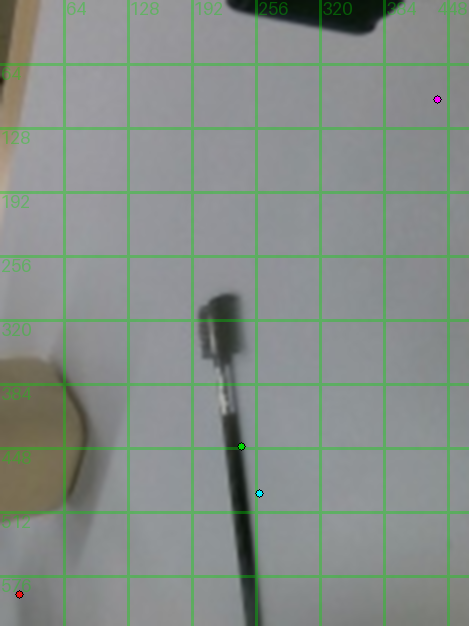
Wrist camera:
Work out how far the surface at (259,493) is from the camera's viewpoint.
It's 25.7 cm away.
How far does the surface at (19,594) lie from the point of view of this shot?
Close to 48.7 cm.
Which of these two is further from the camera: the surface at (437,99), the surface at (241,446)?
I'd go with the surface at (241,446).
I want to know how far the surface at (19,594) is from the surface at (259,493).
Straight line: 33.1 cm.
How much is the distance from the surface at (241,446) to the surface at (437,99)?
14.6 cm or so.
